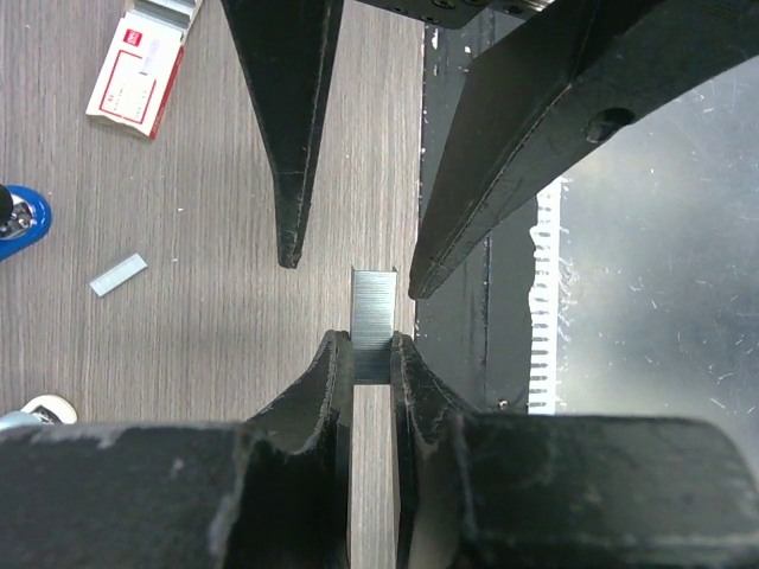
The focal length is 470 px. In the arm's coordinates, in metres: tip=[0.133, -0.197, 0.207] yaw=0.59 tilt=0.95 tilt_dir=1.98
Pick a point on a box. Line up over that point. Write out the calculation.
Box: at (138, 74)
Where the gripper would land: (370, 344)
Offset right in the picture ~ -0.112 m
Offset up in the picture ~ 0.163 m
Picture right, in the arm's axes = (cos(yaw), sin(yaw)) = (cos(0.59), sin(0.59)) = (0.831, 0.556)
Picture up, in the arm's axes = (-sin(yaw), cos(yaw)) = (-0.556, 0.831)
Move = offset right * picture right + offset up * picture up = -0.112 * (0.831, 0.556) + 0.163 * (-0.556, 0.831) = (-0.184, 0.073) m
New position = tip + move = (0.133, -0.197) + (-0.184, 0.073) = (-0.051, -0.124) m
Distance to move = sqrt((-0.184)**2 + 0.073**2) = 0.198 m
Lined up before the move (within 0.02 m)? 0.198 >= 0.02, so no
